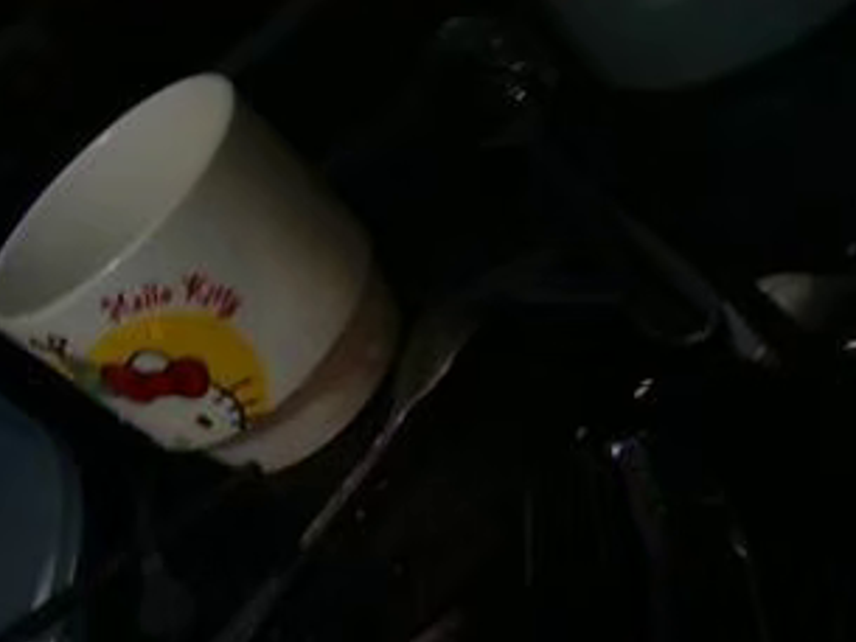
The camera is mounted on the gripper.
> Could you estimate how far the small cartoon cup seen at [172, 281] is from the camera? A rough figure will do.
About 271 millimeters from the camera.
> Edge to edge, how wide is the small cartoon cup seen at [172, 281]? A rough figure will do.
Close to 111 millimeters.
